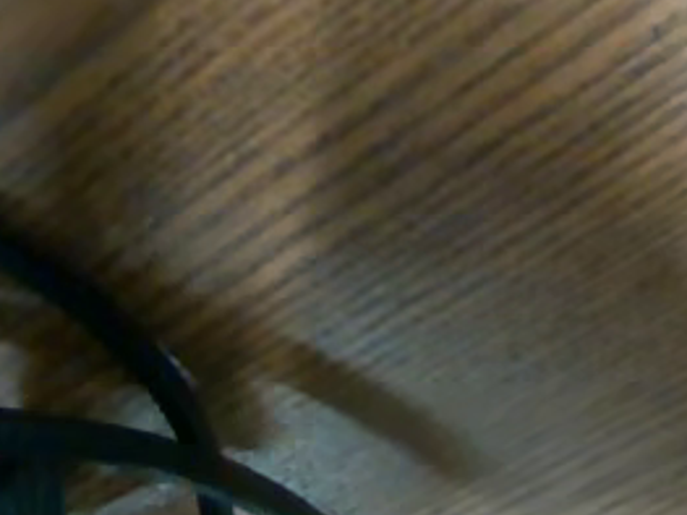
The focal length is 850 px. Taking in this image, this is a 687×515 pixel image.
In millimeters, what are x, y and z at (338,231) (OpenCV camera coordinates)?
(0, -3, 84)

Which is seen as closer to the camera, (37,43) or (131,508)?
(37,43)

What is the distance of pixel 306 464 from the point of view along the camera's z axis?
101mm

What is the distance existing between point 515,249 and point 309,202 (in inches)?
0.82

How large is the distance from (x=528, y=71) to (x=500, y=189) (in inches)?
0.47

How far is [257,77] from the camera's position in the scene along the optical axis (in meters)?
0.077

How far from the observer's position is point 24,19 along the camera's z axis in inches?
3.04

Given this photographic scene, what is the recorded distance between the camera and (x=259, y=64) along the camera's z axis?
7.6cm

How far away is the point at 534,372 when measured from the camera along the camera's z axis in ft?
0.298

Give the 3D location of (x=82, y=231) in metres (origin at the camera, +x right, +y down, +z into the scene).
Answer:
(-0.025, -0.003, 0.088)

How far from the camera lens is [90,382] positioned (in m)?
0.098

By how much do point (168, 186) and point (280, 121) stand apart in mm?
13

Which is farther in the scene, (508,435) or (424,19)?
(508,435)

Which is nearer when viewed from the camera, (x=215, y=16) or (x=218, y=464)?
(x=215, y=16)

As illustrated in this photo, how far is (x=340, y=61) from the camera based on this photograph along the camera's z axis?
0.247 feet

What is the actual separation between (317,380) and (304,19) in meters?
0.040

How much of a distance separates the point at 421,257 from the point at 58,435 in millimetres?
44

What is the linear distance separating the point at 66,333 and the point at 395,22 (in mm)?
49

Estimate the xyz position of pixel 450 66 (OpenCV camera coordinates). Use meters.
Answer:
(0.010, -0.017, 0.074)

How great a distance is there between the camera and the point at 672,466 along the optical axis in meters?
0.096

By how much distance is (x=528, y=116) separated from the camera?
7.6 centimetres
